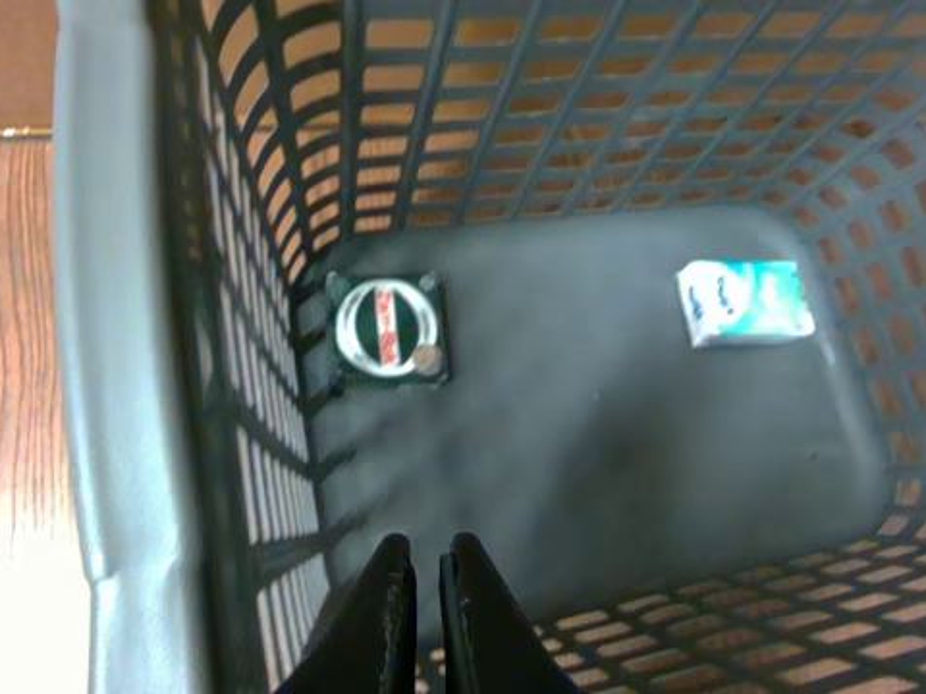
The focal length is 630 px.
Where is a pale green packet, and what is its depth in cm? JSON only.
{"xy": [741, 295], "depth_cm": 38.6}
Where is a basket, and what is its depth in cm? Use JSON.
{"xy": [299, 137], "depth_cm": 25.8}
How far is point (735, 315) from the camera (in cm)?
38.1
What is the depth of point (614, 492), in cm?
35.7
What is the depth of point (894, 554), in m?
0.339
